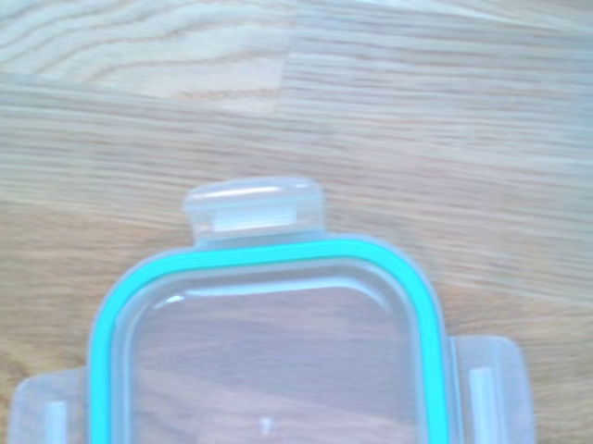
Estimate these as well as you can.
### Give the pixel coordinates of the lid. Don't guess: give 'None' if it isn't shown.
column 269, row 370

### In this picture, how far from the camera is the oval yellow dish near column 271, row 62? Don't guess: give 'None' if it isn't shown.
None

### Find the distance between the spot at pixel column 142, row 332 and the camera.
Approximately 20.7 centimetres.

